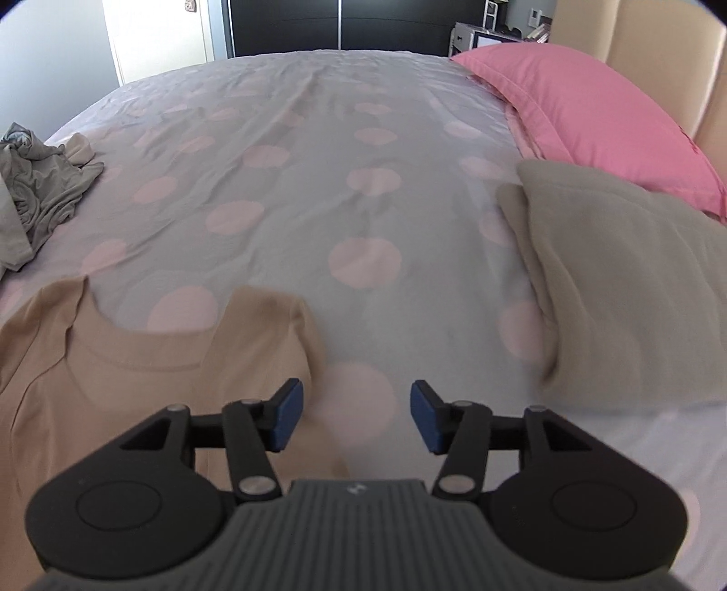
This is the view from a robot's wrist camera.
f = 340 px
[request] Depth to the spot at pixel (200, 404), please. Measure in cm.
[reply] 23.9
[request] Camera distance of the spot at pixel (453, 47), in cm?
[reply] 145.6
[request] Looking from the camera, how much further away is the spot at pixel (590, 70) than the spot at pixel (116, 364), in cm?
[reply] 21.8
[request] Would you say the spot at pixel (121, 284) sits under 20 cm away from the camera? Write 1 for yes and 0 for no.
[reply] 0
